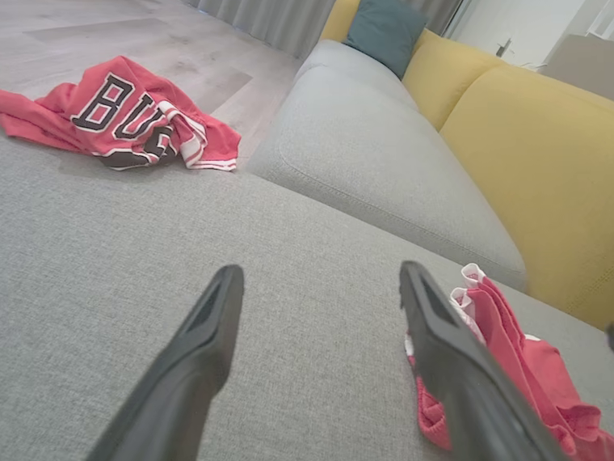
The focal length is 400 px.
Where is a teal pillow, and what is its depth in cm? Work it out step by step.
Pixel: (386, 28)
Edge pixels: (357, 11), (413, 47)
Span in the image = √((413 − 357)² + (47 − 11)²) = 67 px
Real span ≈ 42.7 cm
Depth = focal length × real span / span in the image = 400 × 42.7 / 67 = 254.9 cm
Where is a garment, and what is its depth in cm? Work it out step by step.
Pixel: (120, 117)
Edge pixels: (109, 166), (110, 60)
Span in the image = √((110 − 109)² + (166 − 60)²) = 106 px
Real span ≈ 9.3 cm
Depth = focal length × real span / span in the image = 400 × 9.3 / 106 = 35.1 cm
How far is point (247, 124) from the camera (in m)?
1.663
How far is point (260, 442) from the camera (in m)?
0.209
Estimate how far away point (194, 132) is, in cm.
43.2
